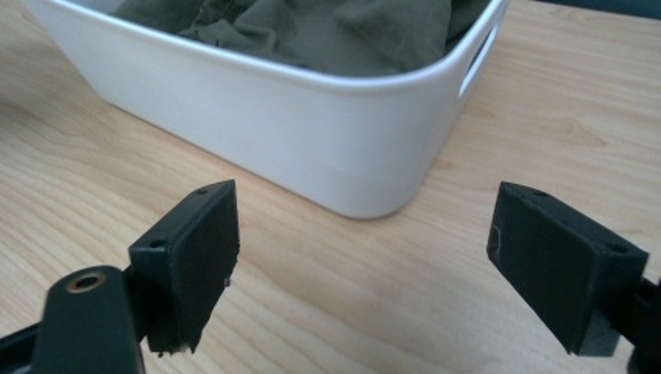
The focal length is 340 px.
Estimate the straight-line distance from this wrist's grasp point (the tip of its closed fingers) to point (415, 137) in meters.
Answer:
0.042

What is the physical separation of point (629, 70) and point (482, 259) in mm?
214

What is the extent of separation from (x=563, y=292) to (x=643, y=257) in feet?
0.051

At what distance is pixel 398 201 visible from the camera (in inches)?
6.88

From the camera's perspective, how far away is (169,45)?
13.4 cm

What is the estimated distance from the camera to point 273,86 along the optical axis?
0.124 m

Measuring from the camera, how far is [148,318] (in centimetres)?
6.7

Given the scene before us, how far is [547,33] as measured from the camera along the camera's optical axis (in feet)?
0.966

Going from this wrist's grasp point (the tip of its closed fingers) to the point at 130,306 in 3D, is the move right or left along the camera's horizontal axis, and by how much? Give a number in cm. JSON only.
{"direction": "left", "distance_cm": 4.3}

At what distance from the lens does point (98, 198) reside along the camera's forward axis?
0.670 ft

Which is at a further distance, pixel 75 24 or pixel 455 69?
pixel 75 24

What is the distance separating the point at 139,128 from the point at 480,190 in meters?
0.233

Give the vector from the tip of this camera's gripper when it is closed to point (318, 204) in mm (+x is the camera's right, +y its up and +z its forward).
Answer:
(-15, -4, 81)

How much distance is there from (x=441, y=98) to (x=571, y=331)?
85mm

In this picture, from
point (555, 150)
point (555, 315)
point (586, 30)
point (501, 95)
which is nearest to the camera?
point (555, 315)

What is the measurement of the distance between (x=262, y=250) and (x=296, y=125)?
0.075 metres

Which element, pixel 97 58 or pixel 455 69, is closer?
pixel 455 69

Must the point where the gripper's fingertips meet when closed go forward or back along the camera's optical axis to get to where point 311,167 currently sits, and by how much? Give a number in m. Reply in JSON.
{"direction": "forward", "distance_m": 0.045}

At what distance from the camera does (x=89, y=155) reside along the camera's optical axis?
0.748ft

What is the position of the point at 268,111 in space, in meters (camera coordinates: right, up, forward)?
(-0.025, 0.031, 0.138)

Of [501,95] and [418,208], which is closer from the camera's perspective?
[418,208]

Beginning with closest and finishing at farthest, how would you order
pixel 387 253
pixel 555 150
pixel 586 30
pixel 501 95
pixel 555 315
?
pixel 555 315
pixel 387 253
pixel 555 150
pixel 501 95
pixel 586 30

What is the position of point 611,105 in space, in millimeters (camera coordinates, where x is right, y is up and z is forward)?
(195, 57, 233)

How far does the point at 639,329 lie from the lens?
61 millimetres

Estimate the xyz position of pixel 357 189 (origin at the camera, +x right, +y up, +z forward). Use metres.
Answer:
(0.013, -0.001, 0.159)

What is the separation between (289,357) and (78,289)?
0.106 metres

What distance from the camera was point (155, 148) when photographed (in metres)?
0.229
